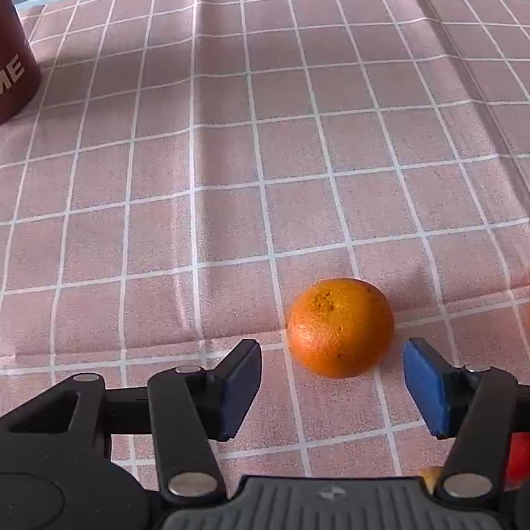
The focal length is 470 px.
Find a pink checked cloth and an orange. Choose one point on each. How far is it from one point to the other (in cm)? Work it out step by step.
Pink checked cloth: at (226, 140), depth ≈ 26.8 cm
Orange: at (341, 323), depth ≈ 18.3 cm
Gap across the image ≈ 11.3 cm
Depth gap = 26.8 - 18.3 = 8.5 cm
Distance = √(gap across the image² + depth gap²) = √(11.3² + 8.5²) = 14.1 cm
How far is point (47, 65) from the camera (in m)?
0.302
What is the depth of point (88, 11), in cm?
33.7
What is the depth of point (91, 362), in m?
0.198
